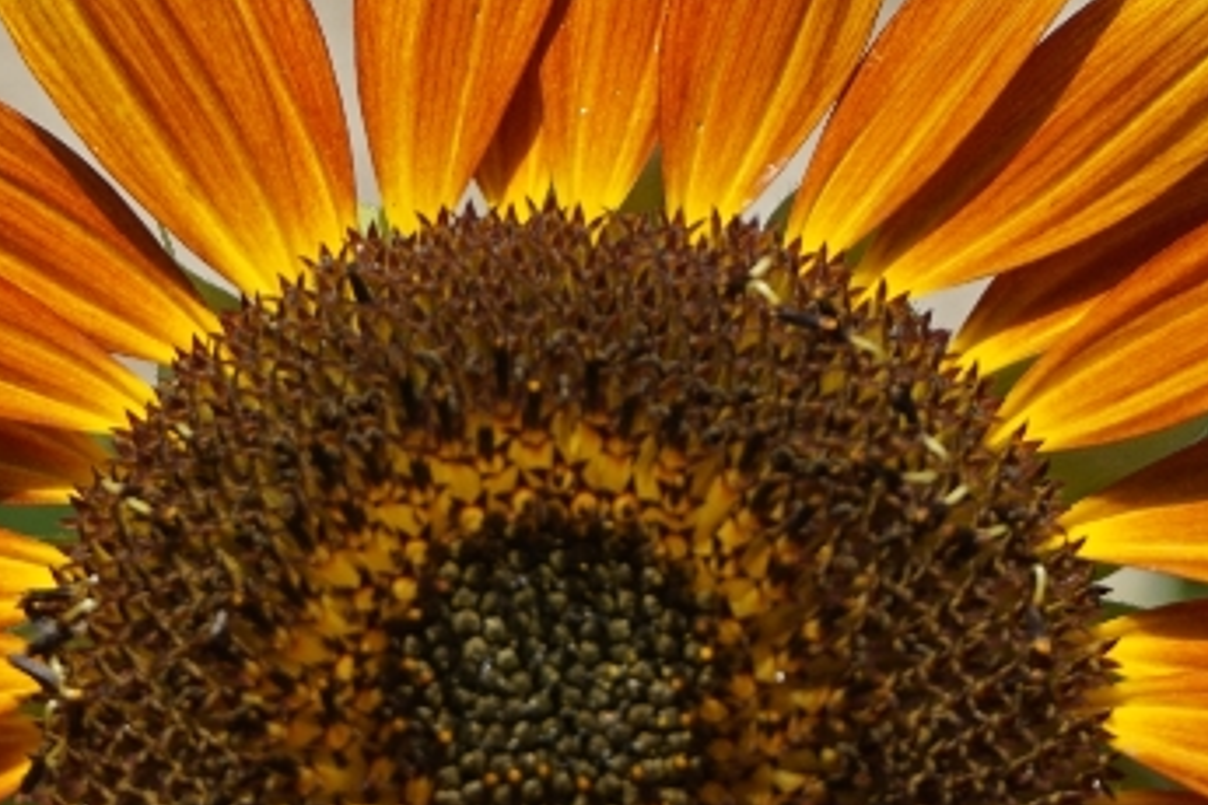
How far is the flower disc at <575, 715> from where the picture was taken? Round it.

25cm.

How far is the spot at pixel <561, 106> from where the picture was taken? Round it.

26cm.

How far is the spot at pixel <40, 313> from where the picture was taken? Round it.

26cm.

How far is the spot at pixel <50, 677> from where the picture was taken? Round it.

26cm.

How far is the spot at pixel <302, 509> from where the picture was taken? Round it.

26cm.

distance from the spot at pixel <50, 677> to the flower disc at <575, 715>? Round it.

3cm.

